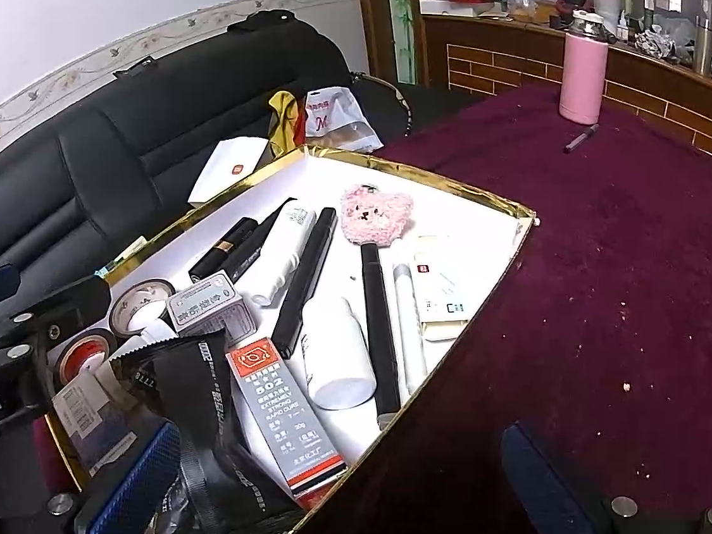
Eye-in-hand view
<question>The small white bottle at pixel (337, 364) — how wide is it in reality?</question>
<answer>Approximately 1.3 in.</answer>
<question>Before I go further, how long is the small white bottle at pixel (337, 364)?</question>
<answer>It's about 2.5 in long.</answer>
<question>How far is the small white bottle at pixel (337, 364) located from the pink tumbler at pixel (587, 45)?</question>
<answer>Roughly 22.1 in in a straight line.</answer>
